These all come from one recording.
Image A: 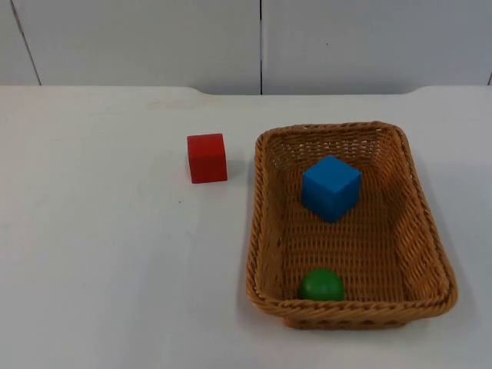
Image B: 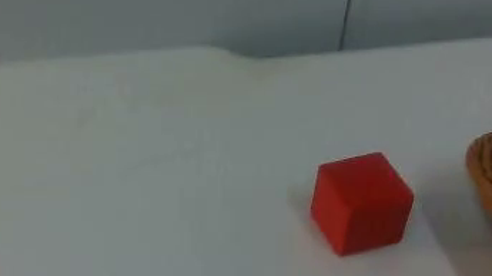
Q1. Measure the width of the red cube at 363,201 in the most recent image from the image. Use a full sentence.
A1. The red cube at 363,201 in the most recent image measures 7.5 cm across.

